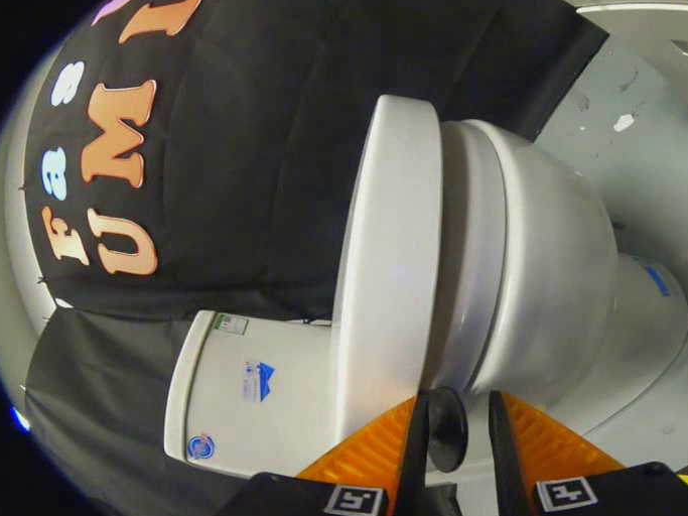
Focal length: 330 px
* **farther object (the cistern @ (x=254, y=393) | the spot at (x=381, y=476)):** the cistern @ (x=254, y=393)
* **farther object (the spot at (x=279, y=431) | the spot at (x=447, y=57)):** the spot at (x=447, y=57)
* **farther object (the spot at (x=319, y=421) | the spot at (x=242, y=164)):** the spot at (x=242, y=164)
